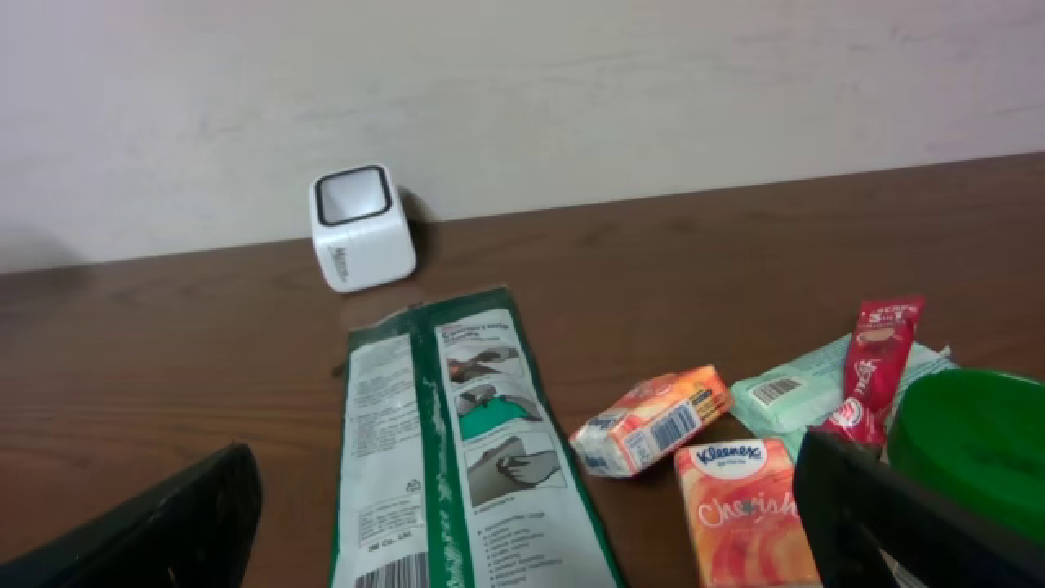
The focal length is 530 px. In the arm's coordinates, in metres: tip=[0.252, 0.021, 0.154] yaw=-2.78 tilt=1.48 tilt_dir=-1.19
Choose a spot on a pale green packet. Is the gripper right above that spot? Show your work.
Pale green packet: at (789, 399)
Where the gripper would land: below the picture
Gap right in the picture ≈ 0.124 m
Gap up in the picture ≈ 0.157 m
Picture right, in the arm's axes = (cos(yaw), sin(yaw)) = (cos(-2.78), sin(-2.78)) = (-0.935, -0.354)
Picture up, in the arm's axes = (-sin(yaw), cos(yaw)) = (0.354, -0.935)
Move = gap right * picture right + gap up * picture up = 0.124 * (-0.935, -0.354) + 0.157 * (0.354, -0.935) = (-0.060, -0.191) m
Target = tip + move = (0.252, 0.021) + (-0.060, -0.191) = (0.192, -0.170) m
Distance to move = sqrt((-0.060)^2 + (-0.191)^2) = 0.200 m
Lined up (within 0.02 m)? 0.200 >= 0.02, so no
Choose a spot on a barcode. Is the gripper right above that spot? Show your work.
Barcode: at (676, 425)
Where the gripper would land: below the picture
Gap right in the picture ≈ 0.056 m
Gap up in the picture ≈ 0.129 m
Picture right, in the arm's axes = (cos(yaw), sin(yaw)) = (cos(-2.78), sin(-2.78)) = (-0.935, -0.354)
Picture up, in the arm's axes = (-sin(yaw), cos(yaw)) = (0.354, -0.935)
Move = gap right * picture right + gap up * picture up = 0.056 * (-0.935, -0.354) + 0.129 * (0.354, -0.935) = (-0.007, -0.140) m
Target = tip + move = (0.252, 0.021) + (-0.007, -0.140) = (0.245, -0.119) m
Distance to move = sqrt((-0.007)^2 + (-0.140)^2) = 0.140 m
Lined up (within 0.02 m)? 0.140 >= 0.02, so no
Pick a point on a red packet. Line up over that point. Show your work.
Red packet: at (884, 335)
Where the gripper would land: below the picture
Gap right in the picture ≈ 0.185 m
Gap up in the picture ≈ 0.182 m
Picture right, in the arm's axes = (cos(yaw), sin(yaw)) = (cos(-2.78), sin(-2.78)) = (-0.935, -0.354)
Picture up, in the arm's axes = (-sin(yaw), cos(yaw)) = (0.354, -0.935)
Move = gap right * picture right + gap up * picture up = 0.185 * (-0.935, -0.354) + 0.182 * (0.354, -0.935) = (-0.109, -0.236) m
Target = tip + move = (0.252, 0.021) + (-0.109, -0.236) = (0.143, -0.215) m
Distance to move = sqrt((-0.109)^2 + (-0.236)^2) = 0.260 m
Lined up before moving (within 0.02 m)? 0.260 >= 0.02, so no
